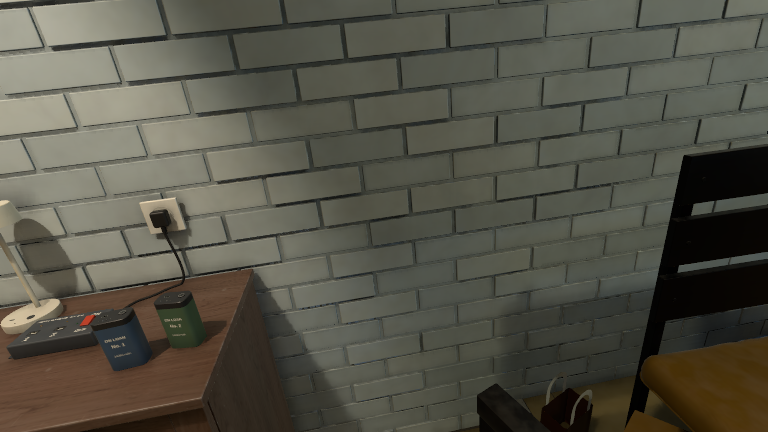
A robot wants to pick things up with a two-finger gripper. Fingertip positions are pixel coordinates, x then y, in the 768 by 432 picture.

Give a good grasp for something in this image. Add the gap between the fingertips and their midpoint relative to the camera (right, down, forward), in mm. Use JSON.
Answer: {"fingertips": [[155, 324], [197, 297]], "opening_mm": 85, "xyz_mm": [-386, 177, 664]}

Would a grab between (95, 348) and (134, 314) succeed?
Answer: Yes

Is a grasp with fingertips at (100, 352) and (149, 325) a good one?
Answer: No

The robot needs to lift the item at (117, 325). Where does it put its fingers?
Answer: [[92, 342], [141, 317]]

